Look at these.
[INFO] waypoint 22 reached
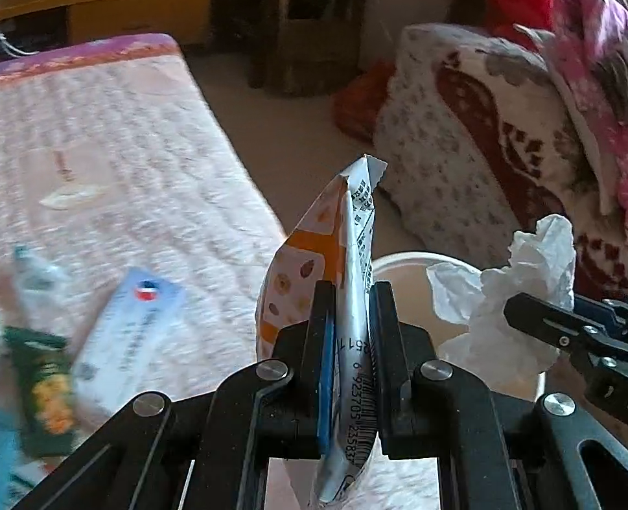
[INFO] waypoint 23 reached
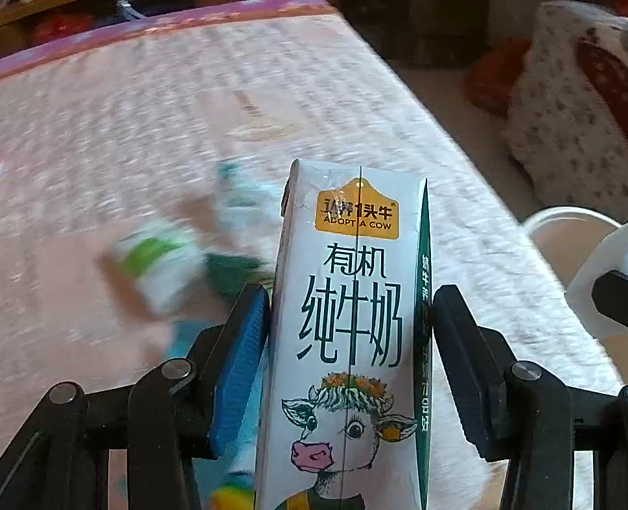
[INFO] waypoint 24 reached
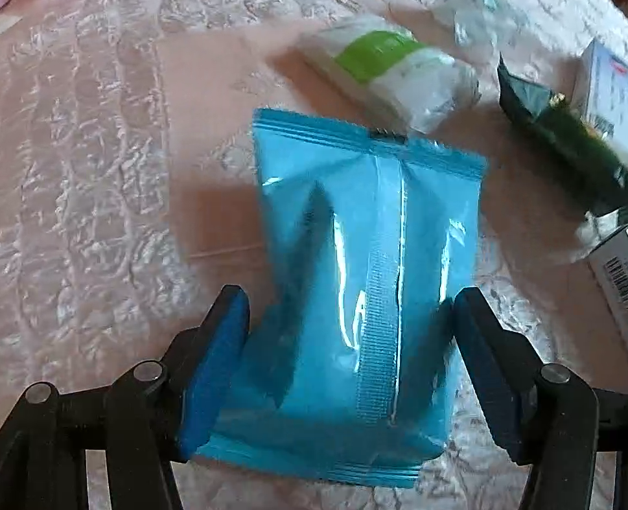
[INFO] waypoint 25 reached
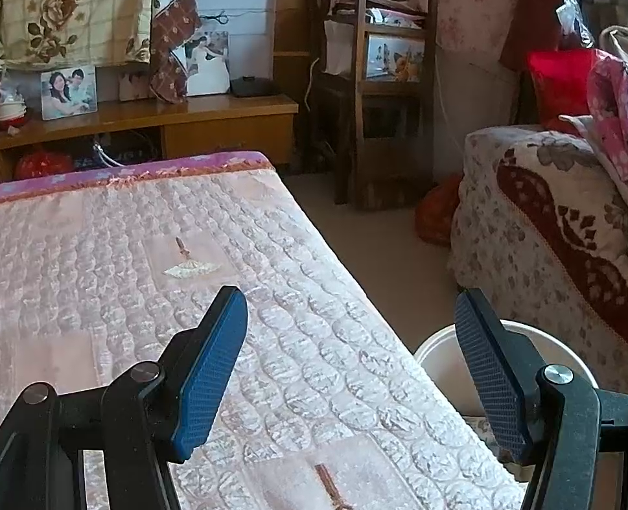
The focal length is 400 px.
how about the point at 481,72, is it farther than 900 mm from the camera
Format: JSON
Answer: {"result": true}
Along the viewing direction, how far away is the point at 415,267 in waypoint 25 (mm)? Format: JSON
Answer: {"result_mm": 1293}
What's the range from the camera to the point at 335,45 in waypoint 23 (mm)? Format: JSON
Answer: {"result_mm": 512}
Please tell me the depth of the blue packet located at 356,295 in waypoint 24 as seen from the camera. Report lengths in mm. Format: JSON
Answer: {"result_mm": 105}
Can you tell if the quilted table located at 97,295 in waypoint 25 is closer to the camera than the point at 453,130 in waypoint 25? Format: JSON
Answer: {"result": true}
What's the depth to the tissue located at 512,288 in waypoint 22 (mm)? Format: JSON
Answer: {"result_mm": 182}
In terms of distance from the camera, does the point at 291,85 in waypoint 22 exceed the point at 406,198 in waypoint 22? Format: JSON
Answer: {"result": true}
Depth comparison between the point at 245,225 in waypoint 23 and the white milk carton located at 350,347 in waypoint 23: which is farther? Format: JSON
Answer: {"result": "point at 245,225 in waypoint 23"}
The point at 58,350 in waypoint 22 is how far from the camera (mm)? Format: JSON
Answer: {"result_mm": 231}
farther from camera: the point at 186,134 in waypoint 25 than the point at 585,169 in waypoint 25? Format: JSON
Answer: {"result": true}
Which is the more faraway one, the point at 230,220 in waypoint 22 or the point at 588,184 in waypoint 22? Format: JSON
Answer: {"result": "point at 588,184 in waypoint 22"}
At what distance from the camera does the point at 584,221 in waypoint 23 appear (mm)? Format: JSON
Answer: {"result_mm": 437}
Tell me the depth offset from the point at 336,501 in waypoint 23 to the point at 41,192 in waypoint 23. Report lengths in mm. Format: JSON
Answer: {"result_mm": 235}
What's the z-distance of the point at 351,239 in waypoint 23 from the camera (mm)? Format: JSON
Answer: {"result_mm": 118}
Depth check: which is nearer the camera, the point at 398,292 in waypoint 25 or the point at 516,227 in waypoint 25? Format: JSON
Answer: {"result": "point at 516,227 in waypoint 25"}
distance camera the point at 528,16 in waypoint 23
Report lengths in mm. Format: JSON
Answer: {"result_mm": 1227}
